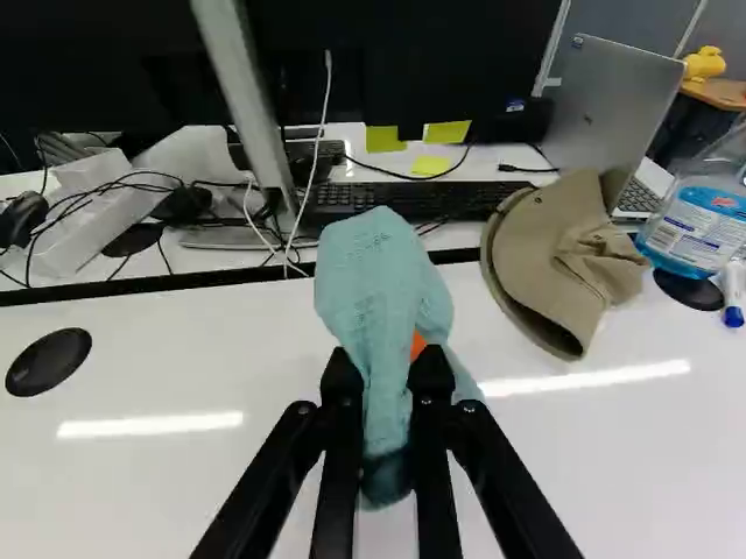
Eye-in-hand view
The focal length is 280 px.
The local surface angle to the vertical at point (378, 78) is 10°.
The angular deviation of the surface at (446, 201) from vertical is 87°.
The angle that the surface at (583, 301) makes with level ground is 3°.
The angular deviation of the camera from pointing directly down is 44°.
